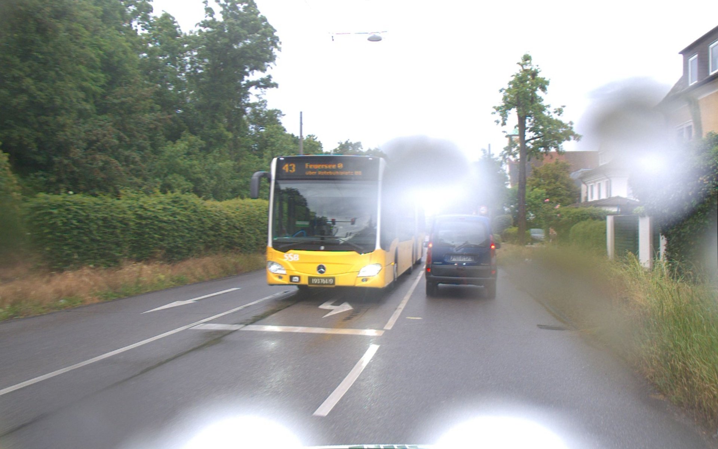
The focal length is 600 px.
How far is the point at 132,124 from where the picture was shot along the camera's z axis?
25.6 meters

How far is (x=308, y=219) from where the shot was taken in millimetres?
14343

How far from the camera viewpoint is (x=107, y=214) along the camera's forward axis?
13.6m

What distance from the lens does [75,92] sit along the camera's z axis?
2287 centimetres

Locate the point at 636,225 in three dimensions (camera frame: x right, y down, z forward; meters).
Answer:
(9.12, 0.16, 20.31)

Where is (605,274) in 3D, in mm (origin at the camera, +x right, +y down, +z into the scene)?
(3944, 827, 9871)

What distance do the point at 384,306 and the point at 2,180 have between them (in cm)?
1220

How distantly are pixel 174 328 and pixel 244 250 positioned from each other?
1374cm

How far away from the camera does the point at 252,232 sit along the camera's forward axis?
22784 mm

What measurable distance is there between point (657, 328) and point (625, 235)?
1729 centimetres

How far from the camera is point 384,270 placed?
40.9 feet

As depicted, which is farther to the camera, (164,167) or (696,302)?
(164,167)

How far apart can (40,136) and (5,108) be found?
56.5 inches

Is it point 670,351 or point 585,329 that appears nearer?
point 670,351

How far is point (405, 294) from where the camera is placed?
13332 millimetres

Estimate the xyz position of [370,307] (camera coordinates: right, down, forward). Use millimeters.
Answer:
(112, 1647, 12117)

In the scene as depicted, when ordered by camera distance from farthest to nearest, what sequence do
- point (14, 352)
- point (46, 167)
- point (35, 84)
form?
point (46, 167)
point (35, 84)
point (14, 352)

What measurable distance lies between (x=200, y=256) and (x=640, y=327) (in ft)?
50.5

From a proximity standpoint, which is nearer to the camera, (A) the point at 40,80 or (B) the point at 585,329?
(B) the point at 585,329

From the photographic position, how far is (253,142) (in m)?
72.5

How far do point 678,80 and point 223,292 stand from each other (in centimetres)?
2983

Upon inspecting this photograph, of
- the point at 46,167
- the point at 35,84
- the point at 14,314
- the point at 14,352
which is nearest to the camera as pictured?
the point at 14,352

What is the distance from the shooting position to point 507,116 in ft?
98.3
